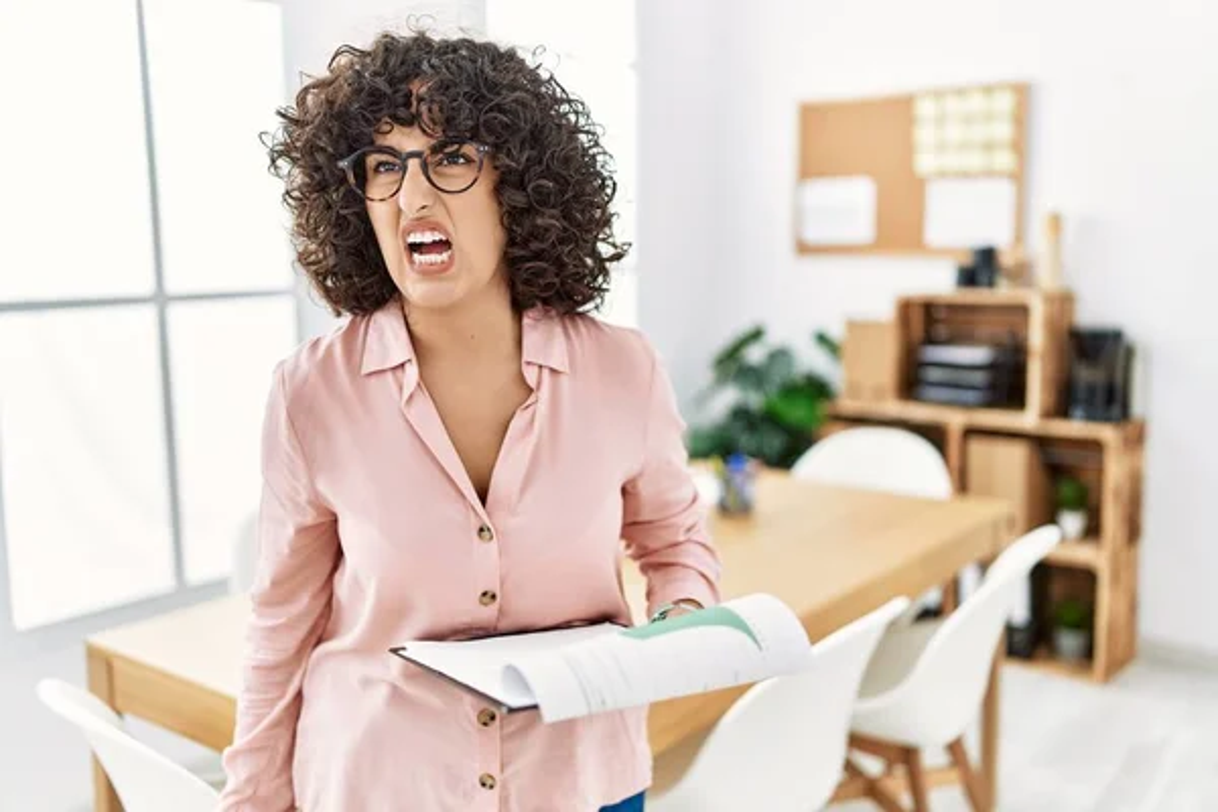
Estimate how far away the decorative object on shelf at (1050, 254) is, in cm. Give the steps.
Edge pixels: (1049, 211), (1050, 289)
True size ≈ 24.8 cm
Size in the image = sqrt((1050 - 1049)^2 + (289 - 211)^2) = 78 px
Focal length ≈ 1170 px
Distance = focal length * true size / size in the image = 1170 * 24.8 / 78 = 372.0 cm
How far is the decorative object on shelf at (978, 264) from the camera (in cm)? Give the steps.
Edge pixels: (957, 267), (999, 267)
True size ≈ 13.6 cm
Size in the image = 999 - 957 = 42 px
Distance = focal length * true size / size in the image = 1170 * 13.6 / 42 = 378.9 cm
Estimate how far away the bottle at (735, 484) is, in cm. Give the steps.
Edge pixels: (739, 453), (737, 516)
True size ≈ 14.5 cm
Size in the image = sqrt((739 - 737)^2 + (516 - 453)^2) = 63 px
Distance = focal length * true size / size in the image = 1170 * 14.5 / 63 = 269.3 cm
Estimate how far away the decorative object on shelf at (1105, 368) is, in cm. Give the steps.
Edge pixels: (1101, 327), (1101, 421)
True size ≈ 29.0 cm
Size in the image = 421 - 327 = 94 px
Distance = focal length * true size / size in the image = 1170 * 29.0 / 94 = 361.0 cm
